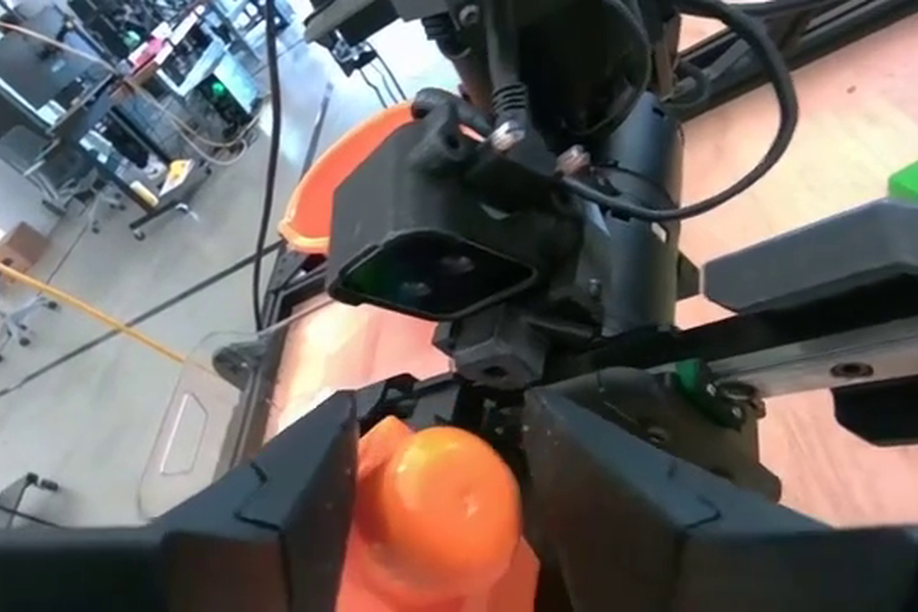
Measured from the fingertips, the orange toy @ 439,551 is 28 millimetres away.
